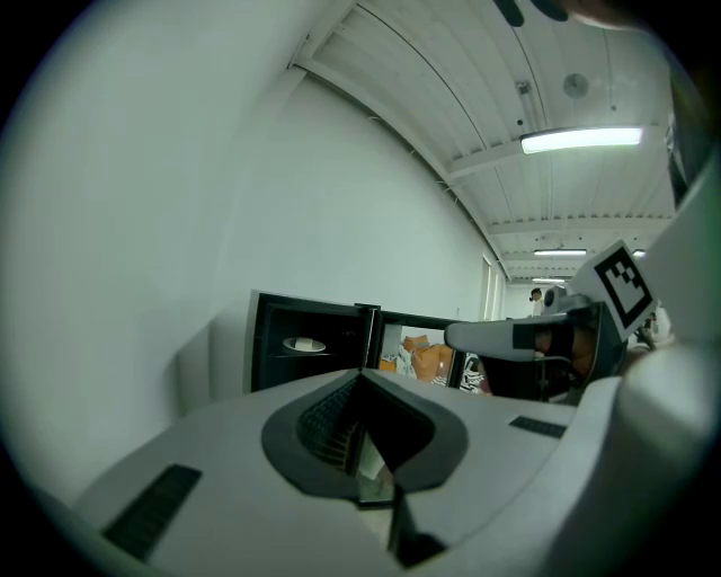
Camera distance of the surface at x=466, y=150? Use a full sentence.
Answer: Along the camera's viewing axis, the surface at x=466, y=150 is 1.45 m out.
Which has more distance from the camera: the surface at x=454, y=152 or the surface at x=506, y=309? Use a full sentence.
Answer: Between the surface at x=506, y=309 and the surface at x=454, y=152, the greater distance from the camera belongs to the surface at x=506, y=309.
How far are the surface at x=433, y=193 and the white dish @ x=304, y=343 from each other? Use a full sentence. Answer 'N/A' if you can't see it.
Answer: A straight line from the surface at x=433, y=193 to the white dish @ x=304, y=343 would be 2.09 m long.
